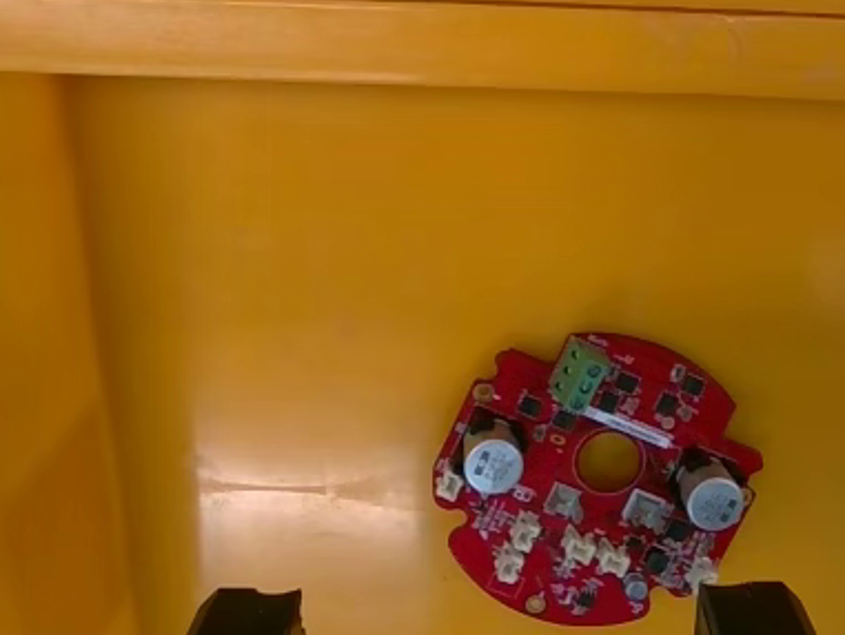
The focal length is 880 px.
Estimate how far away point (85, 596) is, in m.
0.252
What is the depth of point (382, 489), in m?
0.265
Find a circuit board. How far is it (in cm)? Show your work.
Position in the image: (595, 478)
Endpoints: (527, 613), (660, 346)
Span in the image = √((660 - 527)² + (613 - 346)²) = 298 px
True span ≈ 9.1 cm
Distance from the camera = focal length · true span / span in the image = 880 · 9.1 / 298 = 26.9 cm
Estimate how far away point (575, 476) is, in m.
0.251
